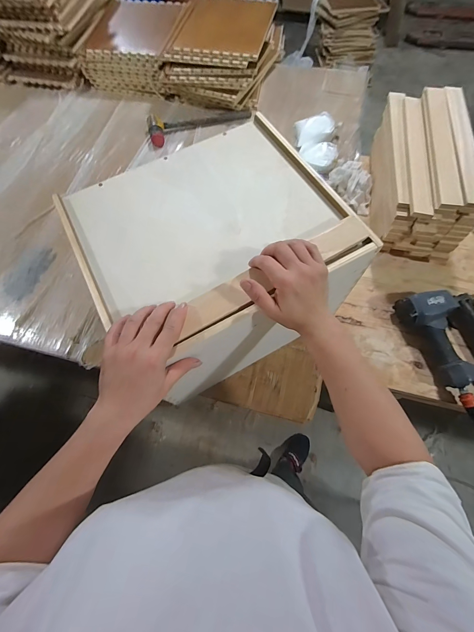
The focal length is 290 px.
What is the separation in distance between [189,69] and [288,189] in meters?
0.706

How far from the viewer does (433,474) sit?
11.85 inches

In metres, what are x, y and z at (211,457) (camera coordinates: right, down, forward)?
(-0.117, 0.637, 1.287)

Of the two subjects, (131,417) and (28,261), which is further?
(28,261)

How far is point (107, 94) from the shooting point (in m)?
1.015

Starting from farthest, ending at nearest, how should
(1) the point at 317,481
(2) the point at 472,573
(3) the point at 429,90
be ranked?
(1) the point at 317,481
(3) the point at 429,90
(2) the point at 472,573

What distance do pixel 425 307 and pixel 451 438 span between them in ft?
3.394

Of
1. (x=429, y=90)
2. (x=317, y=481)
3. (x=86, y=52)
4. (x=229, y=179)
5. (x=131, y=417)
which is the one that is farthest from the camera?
(x=317, y=481)

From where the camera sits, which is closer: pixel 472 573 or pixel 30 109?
pixel 472 573

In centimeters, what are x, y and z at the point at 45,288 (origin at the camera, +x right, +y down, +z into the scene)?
(-47.1, -6.8, 70.5)

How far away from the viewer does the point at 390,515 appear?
27.2cm

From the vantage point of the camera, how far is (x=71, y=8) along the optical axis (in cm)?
90.4

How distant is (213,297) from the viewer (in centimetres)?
37.4

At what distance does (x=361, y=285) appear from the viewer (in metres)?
0.675

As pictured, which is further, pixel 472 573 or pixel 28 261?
pixel 28 261

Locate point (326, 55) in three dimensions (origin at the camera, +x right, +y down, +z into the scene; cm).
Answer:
(67.2, -194.6, 213.9)

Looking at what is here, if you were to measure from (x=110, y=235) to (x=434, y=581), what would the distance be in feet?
1.716

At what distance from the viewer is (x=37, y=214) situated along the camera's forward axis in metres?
0.791

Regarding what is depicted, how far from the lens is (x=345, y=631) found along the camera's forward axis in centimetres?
18.3

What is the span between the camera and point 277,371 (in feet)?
2.023

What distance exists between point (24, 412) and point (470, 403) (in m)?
1.706

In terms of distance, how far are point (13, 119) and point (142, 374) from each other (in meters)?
1.165

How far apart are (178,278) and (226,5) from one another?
1.098 meters
